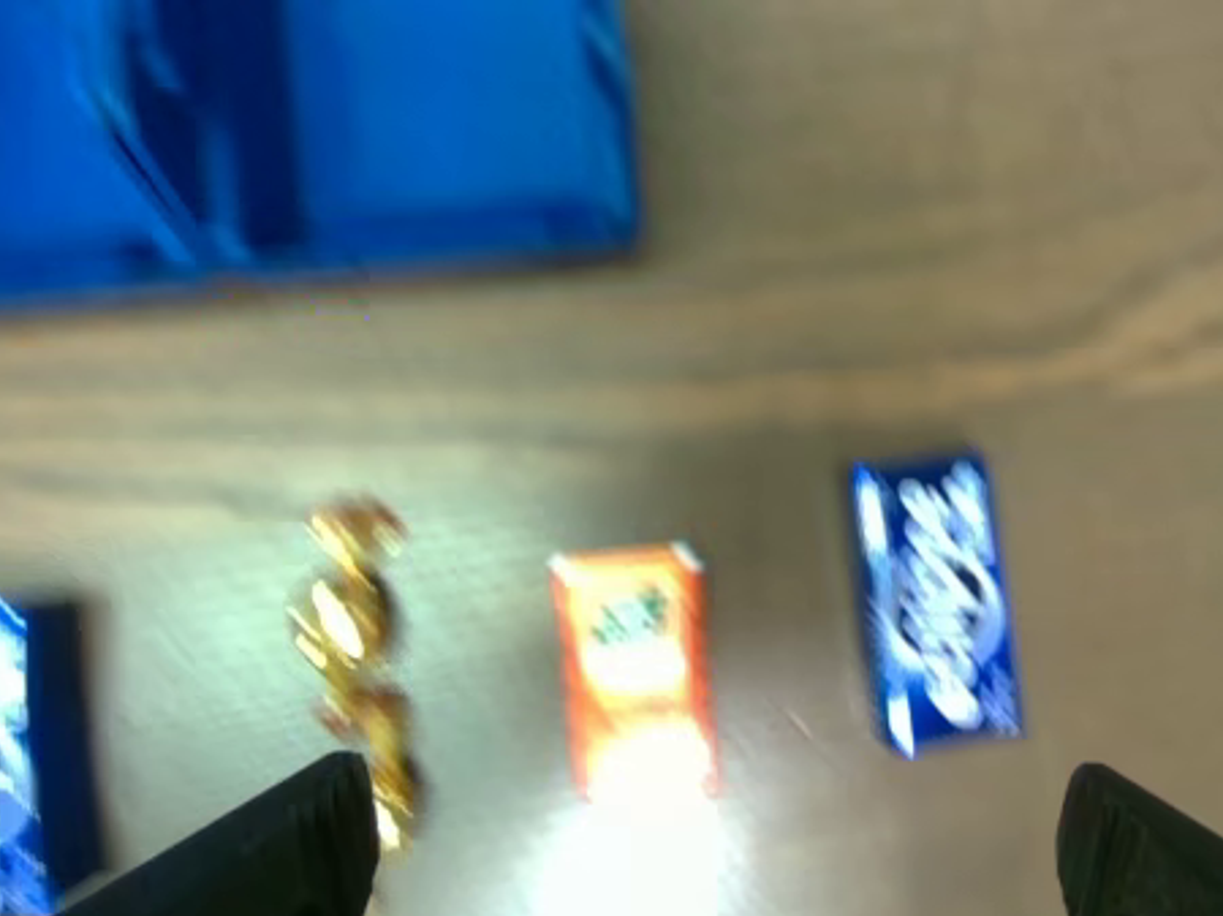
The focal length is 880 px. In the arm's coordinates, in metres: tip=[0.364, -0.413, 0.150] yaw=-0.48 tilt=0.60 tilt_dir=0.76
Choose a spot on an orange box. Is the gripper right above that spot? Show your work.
Orange box: at (629, 599)
Going straight down, the gripper lands at: (620, 673)
Error right in the picture ~ 0.002 m
Error up in the picture ~ 0.020 m
Picture right, in the arm's axes = (cos(yaw), sin(yaw)) = (cos(-0.48), sin(-0.48)) = (0.887, -0.462)
Picture up, in the arm's axes = (-sin(yaw), cos(yaw)) = (0.462, 0.887)
Move = error right * picture right + error up * picture up = 0.002 * (0.887, -0.462) + 0.020 * (0.462, 0.887) = (0.011, 0.017) m
New position = tip + move = (0.364, -0.413) + (0.011, 0.017) = (0.375, -0.396) m
Length of the move = sqrt(0.011**2 + 0.017**2) = 0.02025 m
Lined up (within 0.02 m)? 0.02025 >= 0.02, so no
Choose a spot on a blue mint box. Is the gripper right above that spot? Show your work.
Blue mint box: at (938, 612)
Going straight down, the gripper lands at: (620, 673)
Error right in the picture ~ 0.083 m
Error up in the picture ~ 0.017 m
Picture right, in the arm's axes = (cos(yaw), sin(yaw)) = (cos(-0.48), sin(-0.48)) = (0.887, -0.462)
Picture up, in the arm's axes = (-sin(yaw), cos(yaw)) = (0.462, 0.887)
Move = error right * picture right + error up * picture up = 0.083 * (0.887, -0.462) + 0.017 * (0.462, 0.887) = (0.081, -0.023) m
New position = tip + move = (0.364, -0.413) + (0.081, -0.023) = (0.445, -0.436) m
Length of the move = sqrt(0.081**2 + (-0.023)**2) = 0.084 m
Lined up (within 0.02 m)? 0.084 >= 0.02, so no
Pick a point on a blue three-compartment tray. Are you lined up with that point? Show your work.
Blue three-compartment tray: at (303, 104)
Going straight down, the gripper lands at: (620, 673)
Error right in the picture ~ -0.092 m
Error up in the picture ~ 0.155 m
Picture right, in the arm's axes = (cos(yaw), sin(yaw)) = (cos(-0.48), sin(-0.48)) = (0.887, -0.462)
Picture up, in the arm's axes = (-sin(yaw), cos(yaw)) = (0.462, 0.887)
Move = error right * picture right + error up * picture up = -0.092 * (0.887, -0.462) + 0.155 * (0.462, 0.887) = (-0.010, 0.180) m
New position = tip + move = (0.364, -0.413) + (-0.010, 0.180) = (0.354, -0.233) m
Length of the move = sqrt((-0.010)**2 + 0.180**2) = 0.180 m
Lined up (within 0.02 m)? 0.180 >= 0.02, so no
